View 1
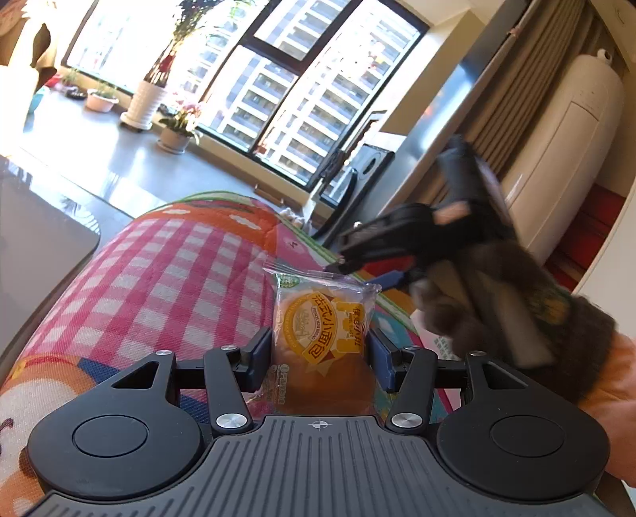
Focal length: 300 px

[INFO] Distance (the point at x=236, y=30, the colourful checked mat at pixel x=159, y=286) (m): 3.03
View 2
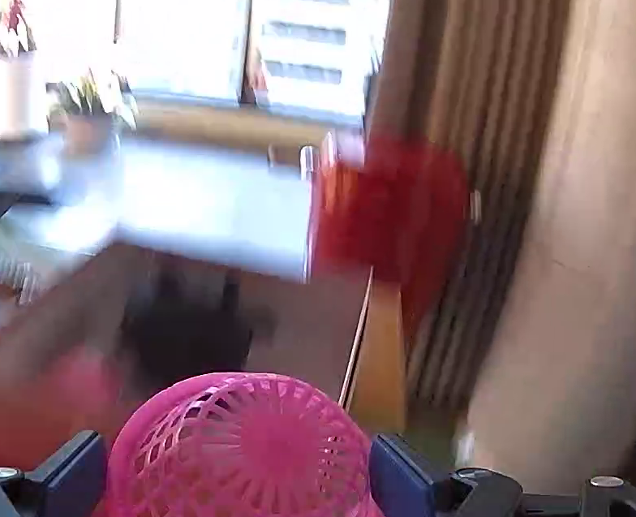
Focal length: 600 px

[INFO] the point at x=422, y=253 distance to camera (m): 0.95
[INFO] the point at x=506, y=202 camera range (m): 1.05
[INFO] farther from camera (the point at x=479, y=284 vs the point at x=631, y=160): point at x=479, y=284
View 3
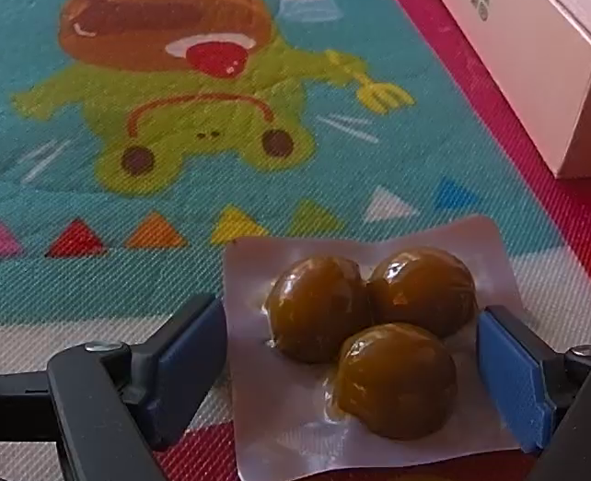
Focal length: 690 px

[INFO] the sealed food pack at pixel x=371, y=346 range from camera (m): 0.14
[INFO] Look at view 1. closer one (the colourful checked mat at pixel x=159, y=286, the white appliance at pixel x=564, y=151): colourful checked mat
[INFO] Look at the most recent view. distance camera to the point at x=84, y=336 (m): 0.17
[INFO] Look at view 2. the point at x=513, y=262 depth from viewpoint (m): 1.07
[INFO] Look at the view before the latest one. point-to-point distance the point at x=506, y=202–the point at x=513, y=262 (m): 0.11
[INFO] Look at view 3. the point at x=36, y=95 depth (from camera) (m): 0.23
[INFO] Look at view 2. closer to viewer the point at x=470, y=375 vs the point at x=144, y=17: point at x=470, y=375
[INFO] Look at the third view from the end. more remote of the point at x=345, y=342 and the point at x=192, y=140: point at x=192, y=140
